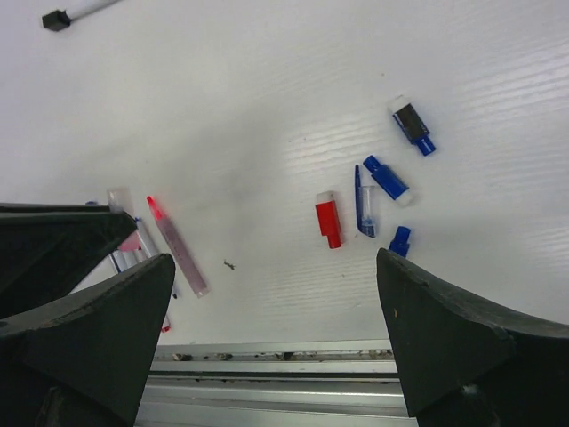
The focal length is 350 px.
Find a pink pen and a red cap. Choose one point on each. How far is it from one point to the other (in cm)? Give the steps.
Pink pen: pixel (176, 245), depth: about 32.4 cm
Red cap: pixel (326, 213), depth: about 24.5 cm
Difference across the image: about 13.2 cm
Depth difference = 32.4 - 24.5 = 7.9 cm
Distance = sqrt(difference across the image^2 + depth difference^2) = sqrt(13.2^2 + 7.9^2) = 15.4 cm
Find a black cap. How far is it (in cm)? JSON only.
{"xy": [56, 21], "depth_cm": 33.6}
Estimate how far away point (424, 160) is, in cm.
22.5
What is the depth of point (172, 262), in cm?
15.0
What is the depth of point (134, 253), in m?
0.346
